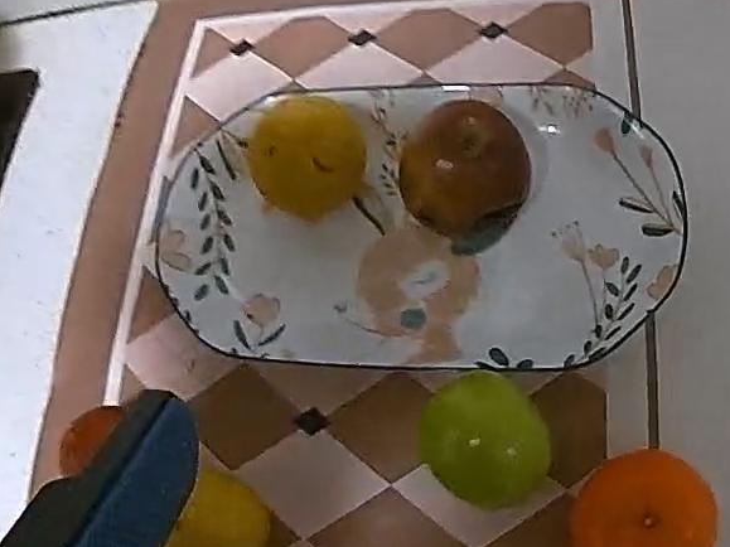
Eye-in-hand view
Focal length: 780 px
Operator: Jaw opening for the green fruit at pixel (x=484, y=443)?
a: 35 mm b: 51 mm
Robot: b
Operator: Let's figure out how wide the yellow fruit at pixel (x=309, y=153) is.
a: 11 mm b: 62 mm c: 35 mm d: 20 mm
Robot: b
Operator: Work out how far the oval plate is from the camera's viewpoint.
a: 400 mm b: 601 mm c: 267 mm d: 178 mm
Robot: a
